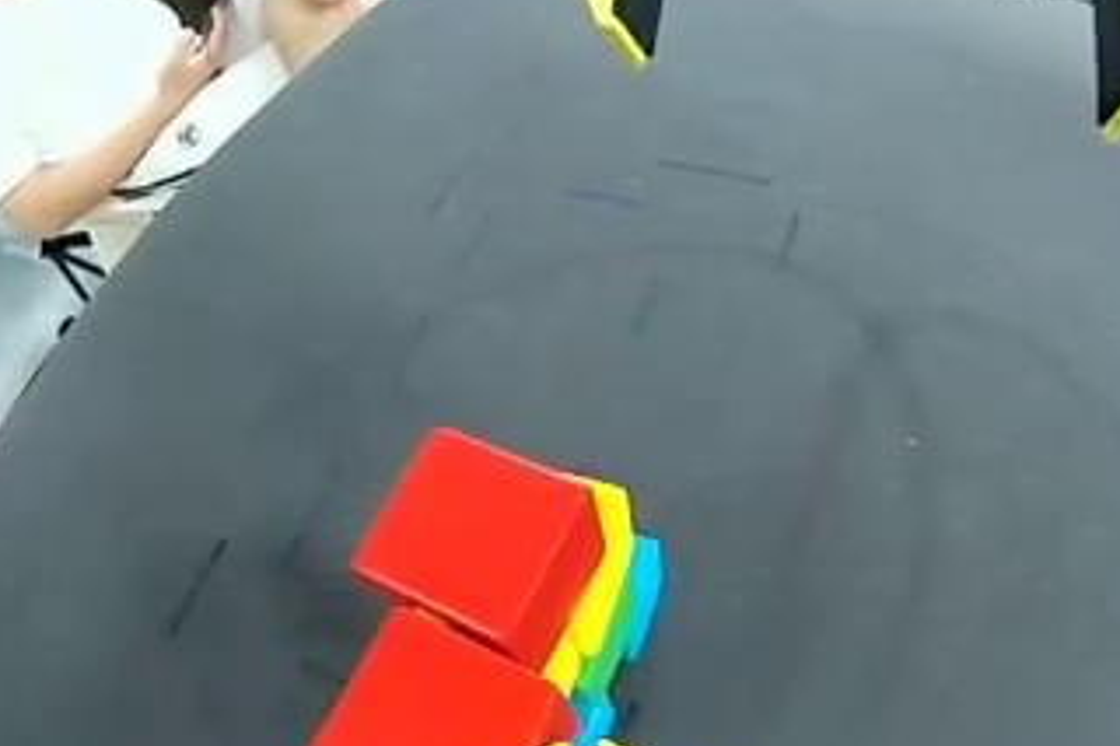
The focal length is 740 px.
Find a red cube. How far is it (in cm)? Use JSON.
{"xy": [488, 541], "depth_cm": 12.0}
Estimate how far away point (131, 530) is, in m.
0.27
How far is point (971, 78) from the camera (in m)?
0.35
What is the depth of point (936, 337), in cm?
26.8
